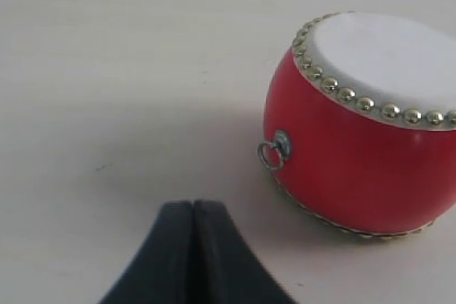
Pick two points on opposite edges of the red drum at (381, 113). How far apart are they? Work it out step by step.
True size ≈ 14.2 cm
Edge pixels: (331, 222), (422, 24)
Size in pixels = √((422 − 331)² + (222 − 24)²) = 218 px
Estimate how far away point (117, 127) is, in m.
0.41
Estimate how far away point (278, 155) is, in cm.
33.4
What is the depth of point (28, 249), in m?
0.32
